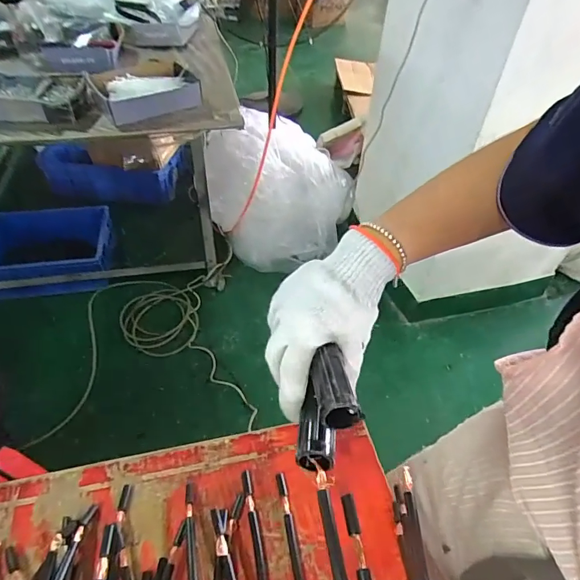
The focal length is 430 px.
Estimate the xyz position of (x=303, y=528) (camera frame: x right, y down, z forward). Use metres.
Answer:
(0.014, 0.257, 0.461)

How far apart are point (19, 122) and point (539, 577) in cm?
125.2

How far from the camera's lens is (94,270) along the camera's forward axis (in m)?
1.614

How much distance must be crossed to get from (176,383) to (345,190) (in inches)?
41.39

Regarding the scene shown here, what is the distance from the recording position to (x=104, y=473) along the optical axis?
0.492 m

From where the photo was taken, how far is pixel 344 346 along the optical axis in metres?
0.360

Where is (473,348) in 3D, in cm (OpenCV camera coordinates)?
(66.6, 21.4, 155.2)

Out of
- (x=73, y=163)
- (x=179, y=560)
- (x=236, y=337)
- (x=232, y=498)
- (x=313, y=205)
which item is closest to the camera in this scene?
(x=179, y=560)

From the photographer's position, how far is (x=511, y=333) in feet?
5.367

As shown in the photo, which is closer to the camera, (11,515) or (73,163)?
(11,515)

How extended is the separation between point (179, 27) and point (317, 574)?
156.4cm

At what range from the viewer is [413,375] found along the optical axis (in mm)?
1450

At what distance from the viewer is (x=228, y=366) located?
4.754ft

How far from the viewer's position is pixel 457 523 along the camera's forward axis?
1.327 feet

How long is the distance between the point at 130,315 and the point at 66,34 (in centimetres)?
93.5

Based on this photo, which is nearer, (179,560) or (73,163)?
(179,560)

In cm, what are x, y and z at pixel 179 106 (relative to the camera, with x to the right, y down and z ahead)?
(-28.6, -47.7, 111.0)

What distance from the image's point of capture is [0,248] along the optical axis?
1666mm

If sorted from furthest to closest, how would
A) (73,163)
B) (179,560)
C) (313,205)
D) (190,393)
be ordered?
1. (73,163)
2. (313,205)
3. (190,393)
4. (179,560)

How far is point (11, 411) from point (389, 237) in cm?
123.0

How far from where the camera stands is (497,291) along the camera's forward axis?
166.4 cm

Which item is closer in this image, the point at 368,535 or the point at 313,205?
the point at 368,535

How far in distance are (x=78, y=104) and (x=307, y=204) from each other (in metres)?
0.883
